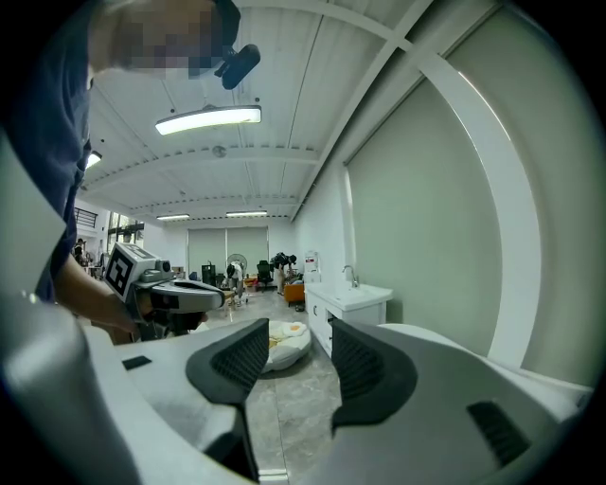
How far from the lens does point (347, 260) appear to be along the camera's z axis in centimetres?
184.6

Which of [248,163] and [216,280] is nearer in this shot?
[248,163]

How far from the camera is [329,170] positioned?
219.3cm

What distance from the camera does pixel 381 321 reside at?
1.06 metres

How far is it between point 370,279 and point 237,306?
3.16 m

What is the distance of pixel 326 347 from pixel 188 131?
10.134 feet

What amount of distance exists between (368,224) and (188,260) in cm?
554.5

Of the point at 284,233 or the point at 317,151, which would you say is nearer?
the point at 317,151

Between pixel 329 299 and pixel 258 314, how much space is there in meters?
2.22

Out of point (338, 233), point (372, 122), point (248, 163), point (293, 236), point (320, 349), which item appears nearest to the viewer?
point (372, 122)

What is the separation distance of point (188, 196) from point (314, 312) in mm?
3949

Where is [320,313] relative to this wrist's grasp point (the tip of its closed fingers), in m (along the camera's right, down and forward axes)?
(0.201, 0.672, 1.313)

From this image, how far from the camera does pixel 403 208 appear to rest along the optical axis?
108.9 cm

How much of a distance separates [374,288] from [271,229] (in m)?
4.24

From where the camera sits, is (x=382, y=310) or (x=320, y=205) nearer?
(x=382, y=310)

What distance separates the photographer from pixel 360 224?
174.8cm

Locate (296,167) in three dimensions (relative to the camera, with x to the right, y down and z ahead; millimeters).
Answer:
(-103, -1486, 2528)

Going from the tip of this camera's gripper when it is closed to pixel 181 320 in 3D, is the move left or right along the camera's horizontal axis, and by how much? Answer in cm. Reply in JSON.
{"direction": "left", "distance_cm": 19.4}

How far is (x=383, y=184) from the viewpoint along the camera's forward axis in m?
1.30

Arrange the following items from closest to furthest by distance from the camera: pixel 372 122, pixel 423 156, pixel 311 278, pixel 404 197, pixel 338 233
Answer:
1. pixel 423 156
2. pixel 404 197
3. pixel 372 122
4. pixel 338 233
5. pixel 311 278

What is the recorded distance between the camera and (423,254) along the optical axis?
3.002 ft

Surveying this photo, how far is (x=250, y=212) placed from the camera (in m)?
3.81

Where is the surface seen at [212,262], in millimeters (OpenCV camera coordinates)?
(-3151, 639, 4514)

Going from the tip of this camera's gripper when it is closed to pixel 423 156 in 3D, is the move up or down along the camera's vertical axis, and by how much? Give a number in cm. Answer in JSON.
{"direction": "up", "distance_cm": 75.0}

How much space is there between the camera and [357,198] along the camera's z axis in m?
1.78

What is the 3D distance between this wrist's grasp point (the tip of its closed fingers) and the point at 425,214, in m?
1.27

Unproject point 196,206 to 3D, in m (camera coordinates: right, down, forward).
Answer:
(-2.894, -1.035, 3.314)
